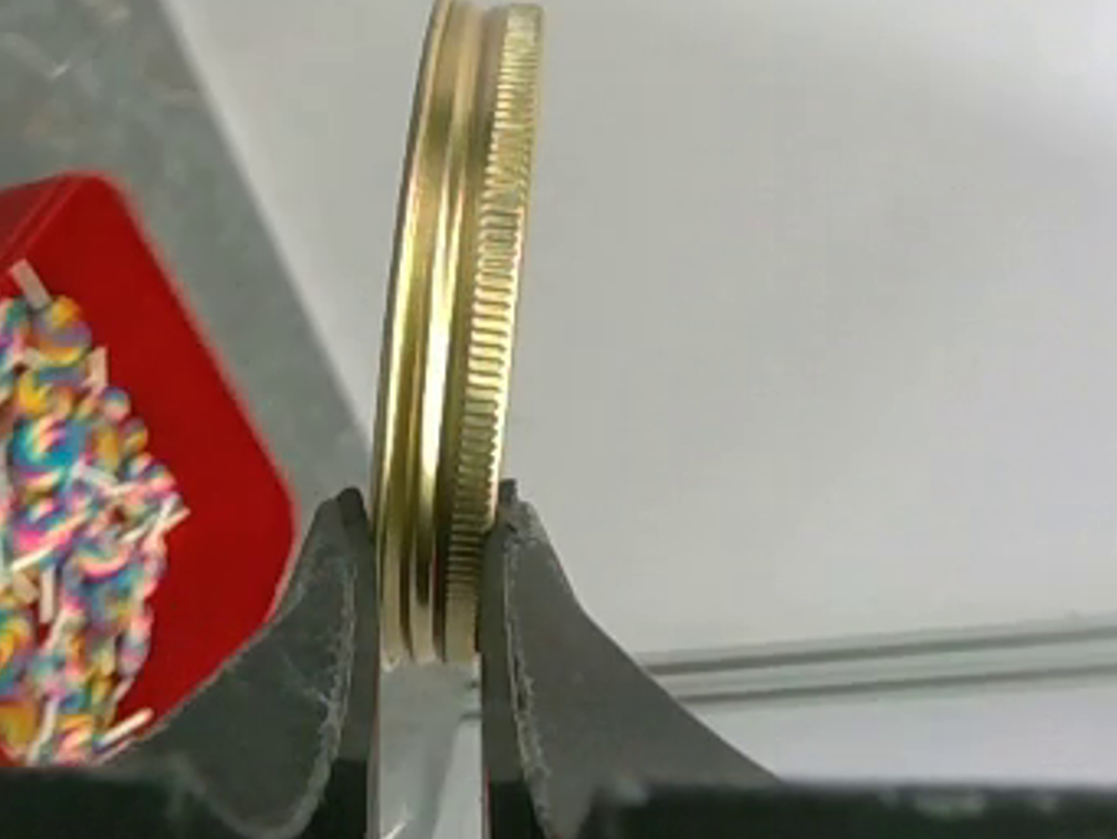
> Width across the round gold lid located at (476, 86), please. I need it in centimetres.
~1.2 cm
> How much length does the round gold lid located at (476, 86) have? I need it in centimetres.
~6.7 cm
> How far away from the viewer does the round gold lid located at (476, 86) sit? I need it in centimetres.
~12.9 cm
